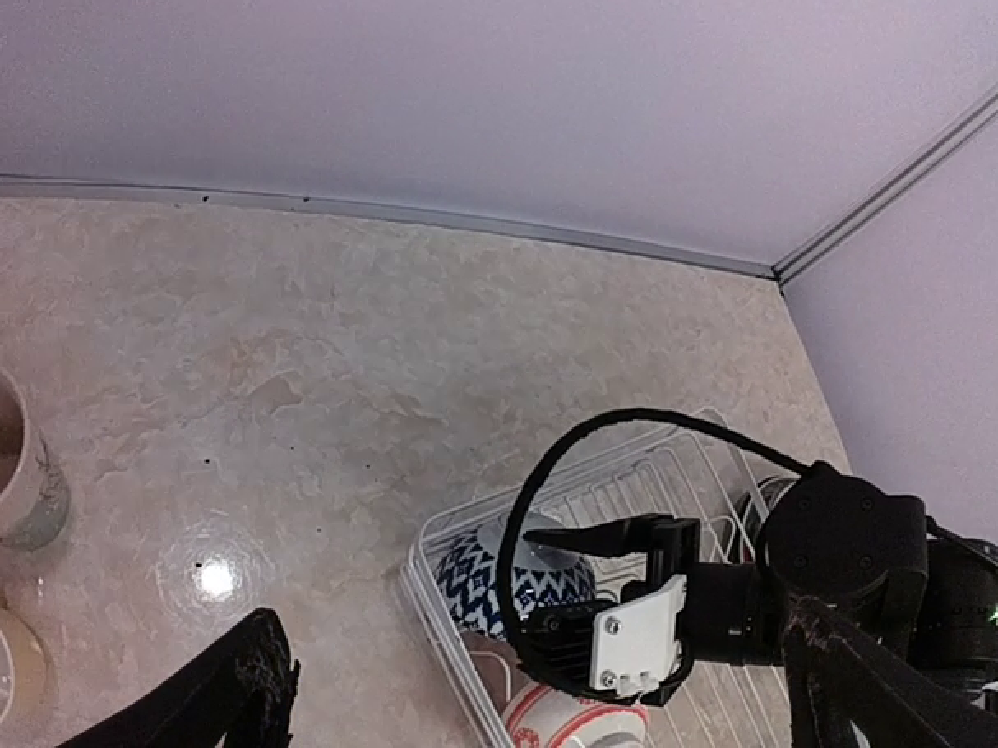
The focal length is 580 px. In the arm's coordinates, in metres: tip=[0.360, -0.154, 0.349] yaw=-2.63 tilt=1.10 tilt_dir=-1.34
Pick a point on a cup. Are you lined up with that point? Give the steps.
Cup: pixel (35, 494)
Spot straight below the gripper: (299, 664)
Error right in the picture ≈ -0.177 m
Error up in the picture ≈ 0.057 m
Picture right, in the arm's axes = (cos(yaw), sin(yaw)) = (cos(-2.63), sin(-2.63)) = (-0.872, -0.490)
Picture up, in the arm's axes = (-sin(yaw), cos(yaw)) = (0.490, -0.872)
Move = error right · picture right + error up · picture up = -0.177 · (-0.872, -0.490) + 0.057 · (0.490, -0.872) = (0.182, 0.037) m
Goal = tip + move = (0.360, -0.154) + (0.182, 0.037) = (0.542, -0.117) m
Distance to move = √(0.182² + 0.037²) = 0.186 m
Lined up (within 0.02 m)? 0.186 ≥ 0.02, so no
